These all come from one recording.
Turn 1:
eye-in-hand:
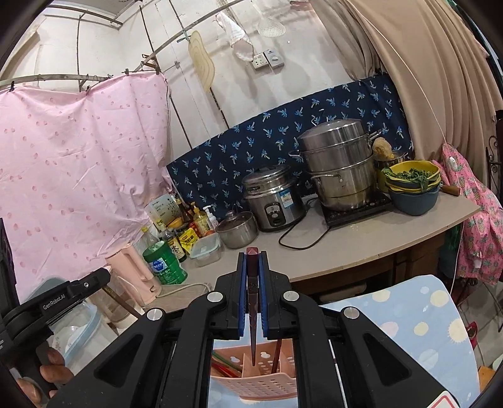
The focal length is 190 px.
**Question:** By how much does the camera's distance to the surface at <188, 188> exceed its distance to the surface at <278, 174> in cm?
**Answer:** 40.6 cm

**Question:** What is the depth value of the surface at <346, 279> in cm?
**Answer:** 63.9 cm

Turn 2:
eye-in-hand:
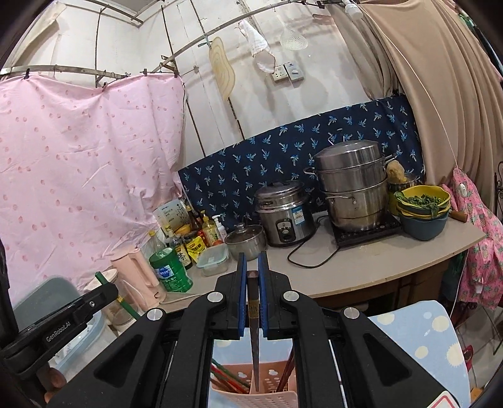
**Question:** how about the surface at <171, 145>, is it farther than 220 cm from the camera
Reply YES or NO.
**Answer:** NO

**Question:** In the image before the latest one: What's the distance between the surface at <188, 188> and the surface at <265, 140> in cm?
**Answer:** 58.2 cm

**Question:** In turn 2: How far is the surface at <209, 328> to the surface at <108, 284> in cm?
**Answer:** 15.2 cm

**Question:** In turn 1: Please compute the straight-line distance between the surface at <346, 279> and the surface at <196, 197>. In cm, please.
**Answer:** 97.9 cm

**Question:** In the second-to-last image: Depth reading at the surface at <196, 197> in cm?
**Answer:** 122.0 cm

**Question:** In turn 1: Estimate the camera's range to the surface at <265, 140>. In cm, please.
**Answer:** 97.7 cm

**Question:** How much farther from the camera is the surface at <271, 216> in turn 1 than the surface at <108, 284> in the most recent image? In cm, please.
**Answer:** 68.3 cm

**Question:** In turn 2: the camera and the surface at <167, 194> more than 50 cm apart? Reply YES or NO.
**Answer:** YES

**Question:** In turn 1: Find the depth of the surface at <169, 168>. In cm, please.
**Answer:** 116.4 cm

